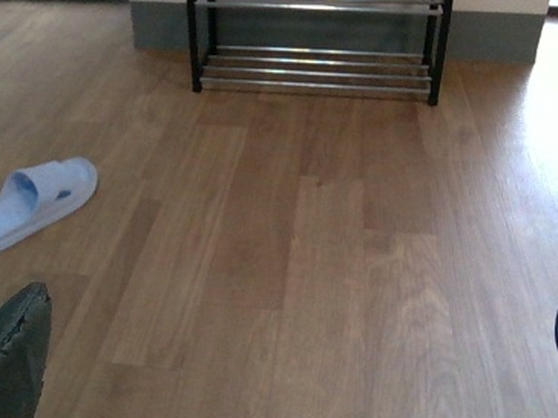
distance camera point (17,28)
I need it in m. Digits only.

1.562

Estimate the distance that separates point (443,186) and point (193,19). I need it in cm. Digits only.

61.4

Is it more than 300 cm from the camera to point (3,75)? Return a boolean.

False

